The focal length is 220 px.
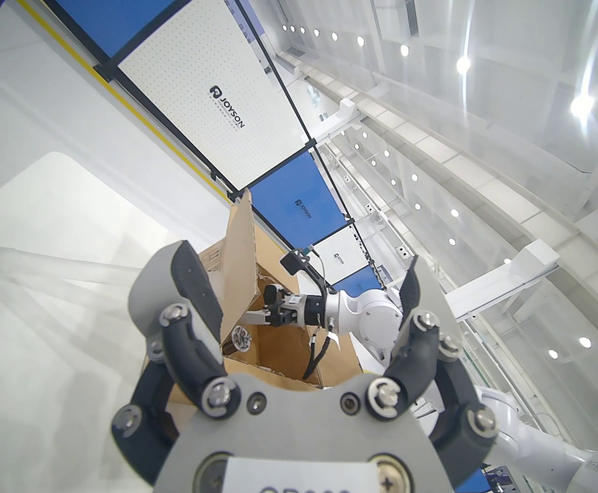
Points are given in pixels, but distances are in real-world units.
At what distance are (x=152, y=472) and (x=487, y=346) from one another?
8189 millimetres

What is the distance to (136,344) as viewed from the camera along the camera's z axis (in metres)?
0.346

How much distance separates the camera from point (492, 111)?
161.67 inches

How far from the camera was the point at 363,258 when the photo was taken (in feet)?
14.667

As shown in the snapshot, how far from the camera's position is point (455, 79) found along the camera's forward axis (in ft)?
14.179

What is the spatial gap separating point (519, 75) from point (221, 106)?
188.92 inches

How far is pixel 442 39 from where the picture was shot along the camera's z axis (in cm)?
402.5

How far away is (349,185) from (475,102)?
3755 millimetres

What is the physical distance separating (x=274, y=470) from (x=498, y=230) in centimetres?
663.5

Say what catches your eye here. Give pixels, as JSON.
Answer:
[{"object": "silver spool", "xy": [241, 336]}]

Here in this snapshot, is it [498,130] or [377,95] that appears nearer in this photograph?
[498,130]

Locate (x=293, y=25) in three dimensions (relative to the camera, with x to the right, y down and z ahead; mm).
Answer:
(-369, -7835, 7460)

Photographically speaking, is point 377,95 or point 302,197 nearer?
point 302,197

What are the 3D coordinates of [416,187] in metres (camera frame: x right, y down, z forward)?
(3.354, -1.737, 6.521)

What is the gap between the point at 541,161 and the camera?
3781mm

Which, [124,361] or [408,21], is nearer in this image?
[124,361]

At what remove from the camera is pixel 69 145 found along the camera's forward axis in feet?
3.590

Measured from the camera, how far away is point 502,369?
18.032 ft
